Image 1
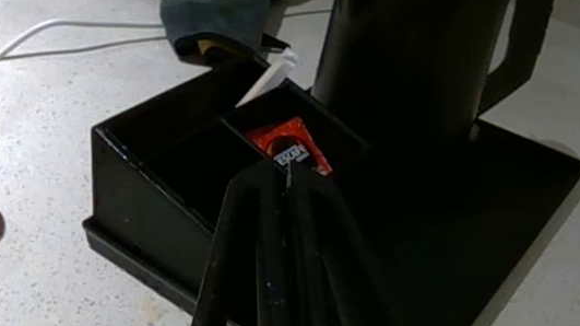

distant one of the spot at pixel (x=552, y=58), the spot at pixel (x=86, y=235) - The spot at pixel (x=552, y=58).
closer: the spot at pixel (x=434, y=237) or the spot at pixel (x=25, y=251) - The spot at pixel (x=25, y=251).
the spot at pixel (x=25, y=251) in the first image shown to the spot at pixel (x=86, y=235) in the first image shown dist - 4.2 centimetres.
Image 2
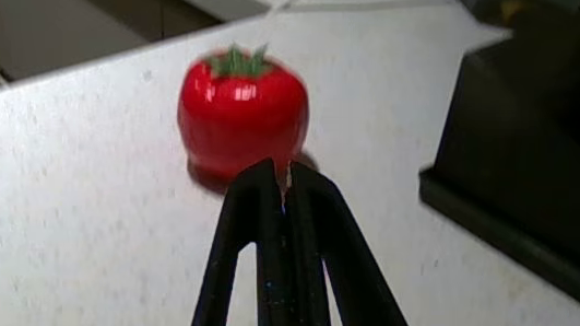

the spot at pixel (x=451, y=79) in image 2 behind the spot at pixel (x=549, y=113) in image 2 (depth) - 20.5 centimetres.
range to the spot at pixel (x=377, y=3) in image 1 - 49.0 centimetres.
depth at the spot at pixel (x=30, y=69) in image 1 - 66.0 centimetres.
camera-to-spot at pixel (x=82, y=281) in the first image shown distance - 44.7 centimetres.
